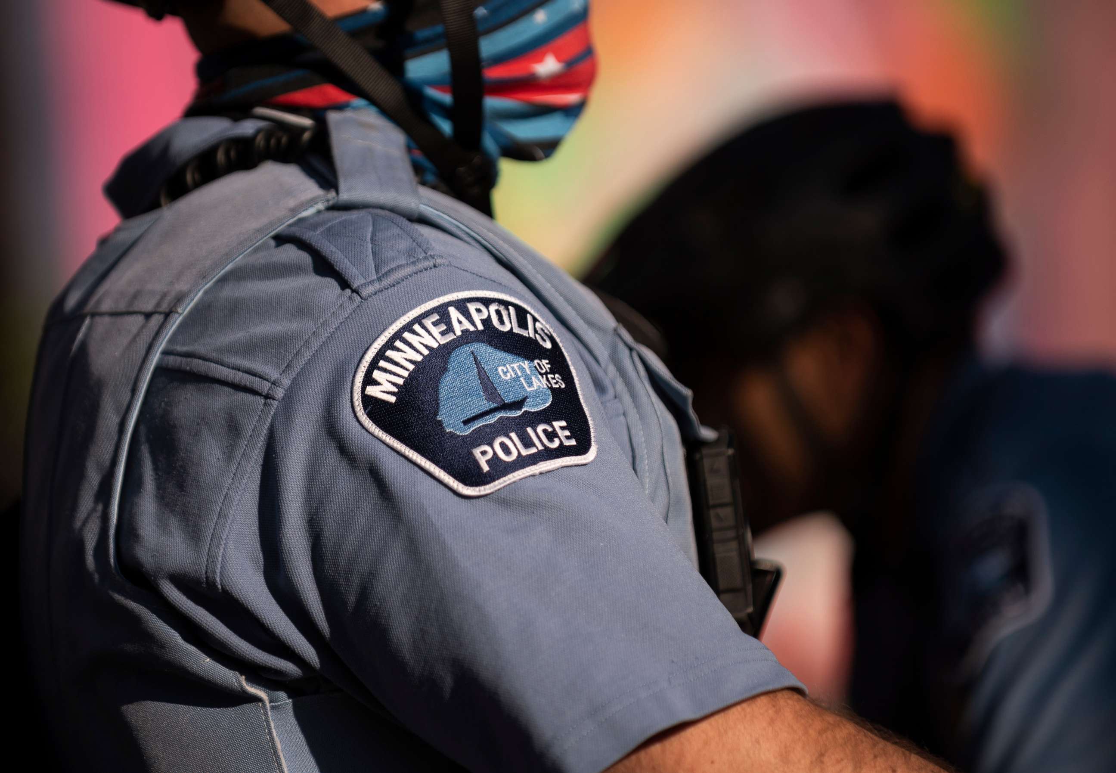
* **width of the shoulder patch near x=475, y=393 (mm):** 103
